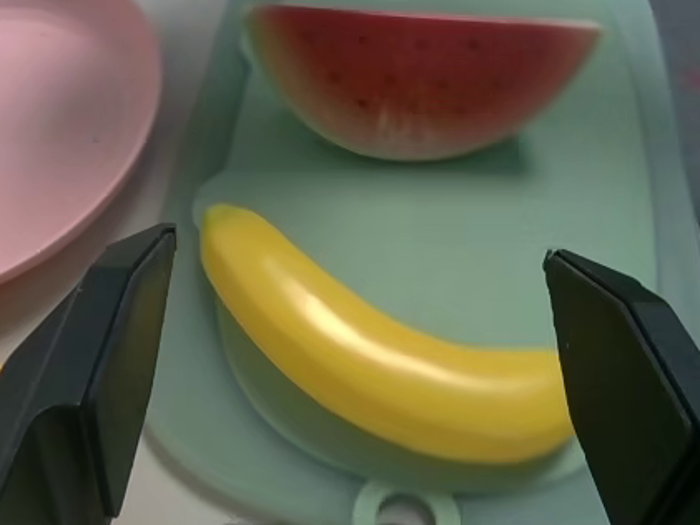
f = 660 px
I'm curious how long the watermelon wedge is. No need to be exact. 112mm
camera to the mint green plate seen at [441, 243] distance pls
No need to be exact. 268mm
Please compute the straight-line distance between the curved yellow banana seen at [441, 397] and the watermelon wedge seen at [393, 85]. No need to be exact. 121mm
